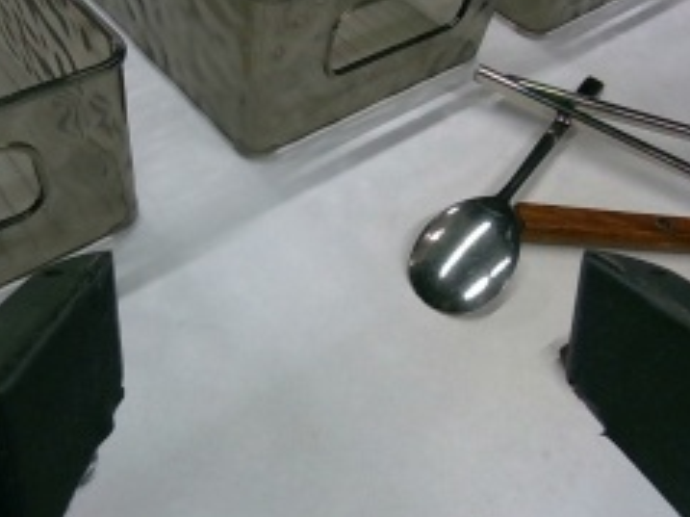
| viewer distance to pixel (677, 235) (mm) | 262 |
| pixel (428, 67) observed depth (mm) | 303 |
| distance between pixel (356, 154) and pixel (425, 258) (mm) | 64 |
